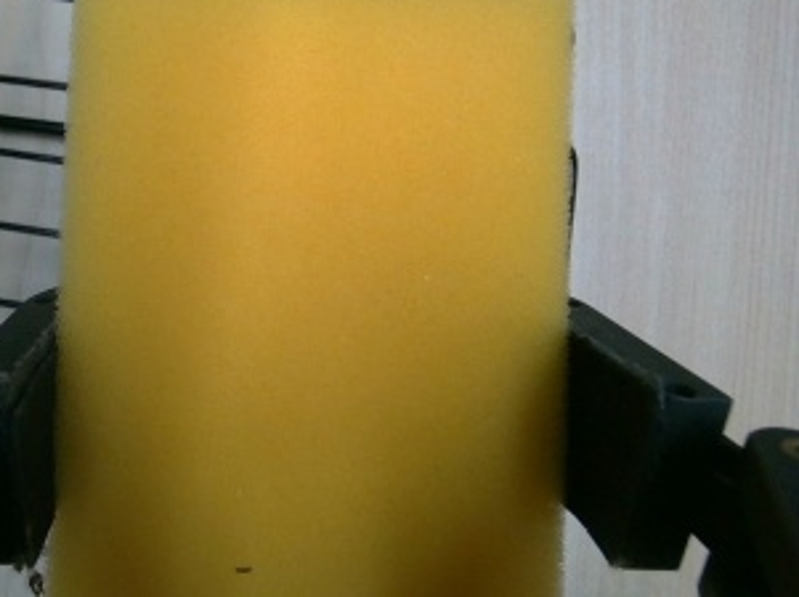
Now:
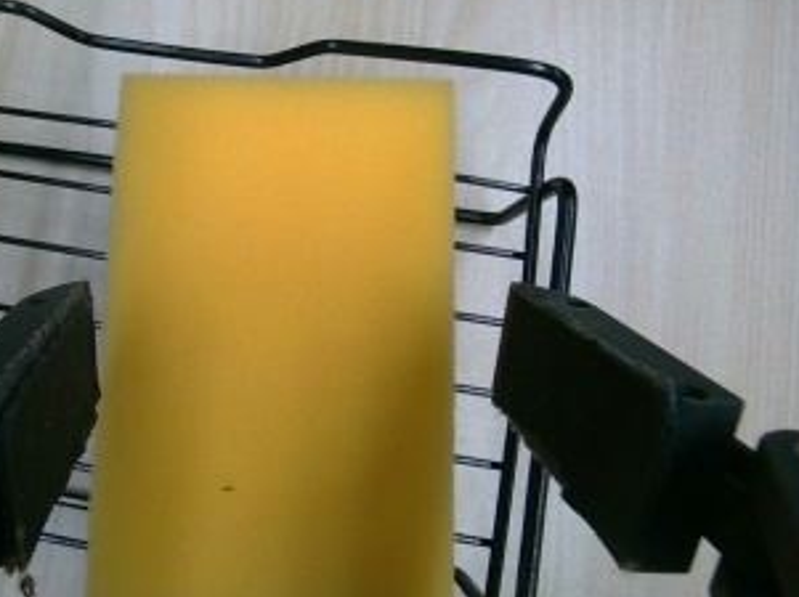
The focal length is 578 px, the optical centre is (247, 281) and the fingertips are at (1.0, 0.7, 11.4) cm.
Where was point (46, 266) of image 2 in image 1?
out of view
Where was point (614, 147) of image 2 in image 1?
[612, 131]
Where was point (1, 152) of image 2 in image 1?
out of view
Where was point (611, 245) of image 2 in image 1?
[606, 241]
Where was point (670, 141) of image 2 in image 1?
[668, 130]
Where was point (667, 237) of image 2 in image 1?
[663, 236]
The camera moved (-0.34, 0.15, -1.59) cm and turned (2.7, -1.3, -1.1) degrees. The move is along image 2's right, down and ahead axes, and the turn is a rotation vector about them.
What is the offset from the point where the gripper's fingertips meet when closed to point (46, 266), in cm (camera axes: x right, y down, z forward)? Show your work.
Match in image 1: out of view, so can't triangulate
Estimated depth ≈ 18.5 cm
Right of the camera = (x − centre x) × depth / focal length = (46 − 247) × 18.5 / 578 = -6.4 cm
Down from the camera = (y − centre y) × depth / focal length = (266 − 281) × 18.5 / 578 = -0.5 cm
Offset = (right, down, depth) − fingertips = (-6.4, -0.5, 18.5) − (1.0, 0.7, 11.4) = (-7.4, -1.2, 7.1) cm
Would closing now pinch that exact spot? no
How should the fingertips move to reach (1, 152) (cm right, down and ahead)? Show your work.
Match in image 1: out of view, so can't triangulate
Estimated depth ≈ 19.1 cm
Right of the camera = (x − centre x) × depth / focal length = (1 − 247) × 19.1 / 578 = -8.1 cm
Down from the camera = (y − centre y) × depth / focal length = (152 − 281) × 19.1 / 578 = -4.3 cm
Offset = (right, down, depth) − fingertips = (-8.1, -4.3, 19.1) − (1.0, 0.7, 11.4) = (-9.1, -5.0, 7.7) cm
Would closing now pinch that exact spot? no
